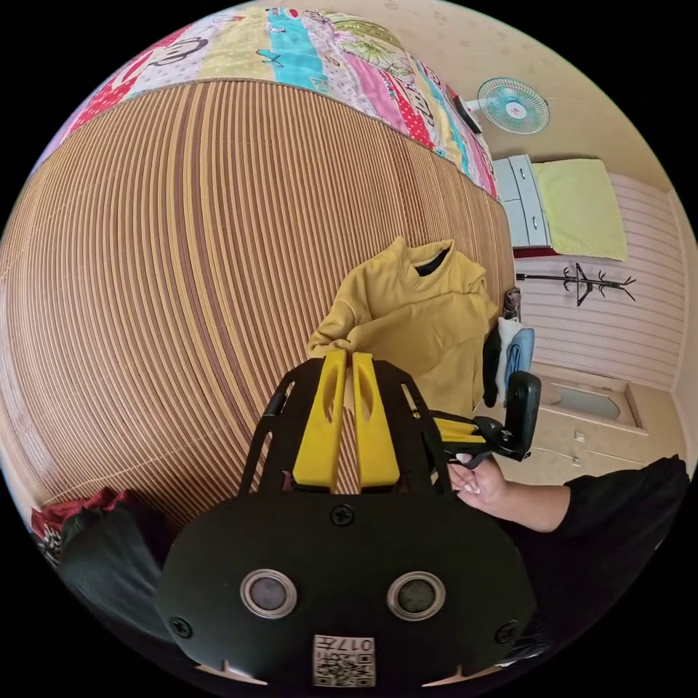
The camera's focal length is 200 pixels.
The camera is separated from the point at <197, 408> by 193 mm.
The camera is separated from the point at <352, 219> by 281 mm.
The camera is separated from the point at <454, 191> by 474 mm.
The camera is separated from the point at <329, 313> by 275 mm.
